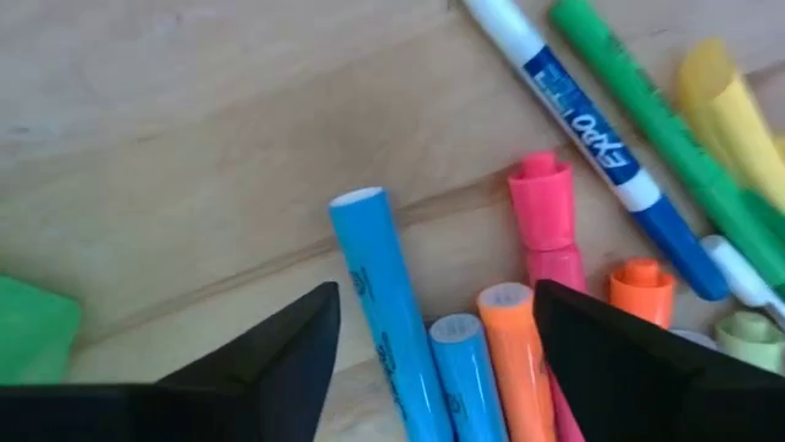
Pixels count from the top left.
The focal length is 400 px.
> Asked to hand over the right-hand one of the two as seen in the picture, which would you give, the orange marker at (x=642, y=284) or the blue marker at (x=503, y=20)?
the orange marker
> To line the blue highlighter at (x=459, y=344) up vertically with the orange marker at (x=642, y=284) in the picture, must the blue highlighter at (x=459, y=344) slide to the left?
no
> With y growing downward, would a filter keeping objects whose y is greater than the y of the blue marker at (x=503, y=20) keep the blue highlighter at (x=459, y=344)?
yes
